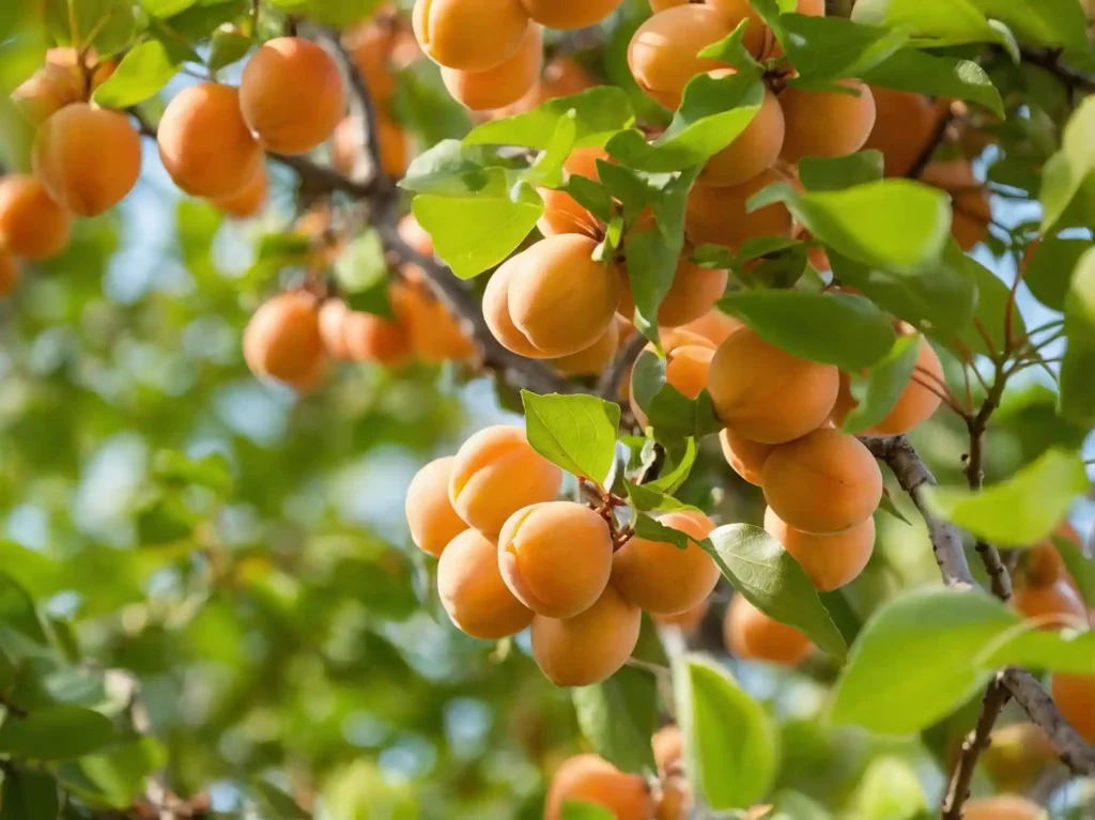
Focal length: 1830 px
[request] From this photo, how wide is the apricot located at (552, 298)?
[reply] 1.7 inches.
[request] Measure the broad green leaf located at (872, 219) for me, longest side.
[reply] 2.3 inches.
